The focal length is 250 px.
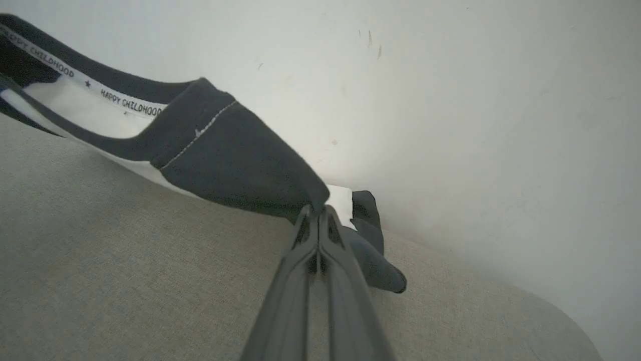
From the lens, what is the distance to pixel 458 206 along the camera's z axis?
0.392 metres

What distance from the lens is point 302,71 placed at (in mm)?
371

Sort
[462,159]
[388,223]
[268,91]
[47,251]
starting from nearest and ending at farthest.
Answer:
1. [47,251]
2. [462,159]
3. [268,91]
4. [388,223]

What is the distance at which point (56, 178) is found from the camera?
0.287 metres

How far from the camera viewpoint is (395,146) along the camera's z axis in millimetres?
378

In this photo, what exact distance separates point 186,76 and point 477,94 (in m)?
0.483

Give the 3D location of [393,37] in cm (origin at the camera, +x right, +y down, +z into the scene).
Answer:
(9.2, -17.7, 30.1)

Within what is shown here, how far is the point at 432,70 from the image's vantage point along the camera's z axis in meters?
0.304

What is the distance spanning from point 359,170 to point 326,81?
15.5 cm

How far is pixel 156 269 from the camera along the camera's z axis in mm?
231

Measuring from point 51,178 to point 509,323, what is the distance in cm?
57.4

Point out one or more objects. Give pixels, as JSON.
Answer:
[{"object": "garment", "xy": [235, 160]}]

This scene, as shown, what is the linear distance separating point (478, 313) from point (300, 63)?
401 mm

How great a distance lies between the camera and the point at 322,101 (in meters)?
0.384

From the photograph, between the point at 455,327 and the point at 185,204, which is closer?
the point at 455,327

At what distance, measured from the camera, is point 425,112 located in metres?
0.334

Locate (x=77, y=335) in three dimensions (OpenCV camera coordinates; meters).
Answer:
(-0.182, 0.117, 0.177)

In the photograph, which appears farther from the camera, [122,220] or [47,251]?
[122,220]
